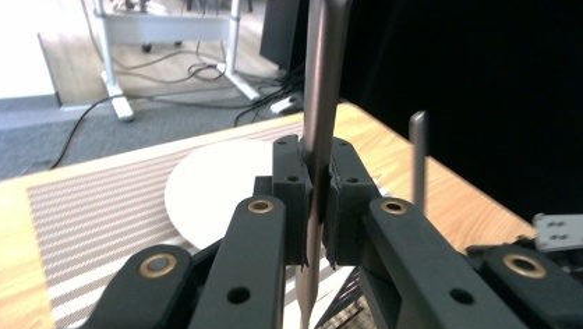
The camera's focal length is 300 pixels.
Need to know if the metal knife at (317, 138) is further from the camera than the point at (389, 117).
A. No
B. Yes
A. No
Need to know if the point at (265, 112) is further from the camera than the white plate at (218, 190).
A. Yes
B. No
A. Yes
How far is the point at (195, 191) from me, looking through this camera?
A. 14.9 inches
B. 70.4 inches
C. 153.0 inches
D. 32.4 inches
A. 14.9 inches
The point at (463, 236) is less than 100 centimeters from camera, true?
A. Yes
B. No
A. Yes
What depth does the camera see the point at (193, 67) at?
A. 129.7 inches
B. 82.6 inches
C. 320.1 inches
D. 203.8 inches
B. 82.6 inches
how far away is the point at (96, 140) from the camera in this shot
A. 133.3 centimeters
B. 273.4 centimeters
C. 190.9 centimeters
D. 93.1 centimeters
A. 133.3 centimeters
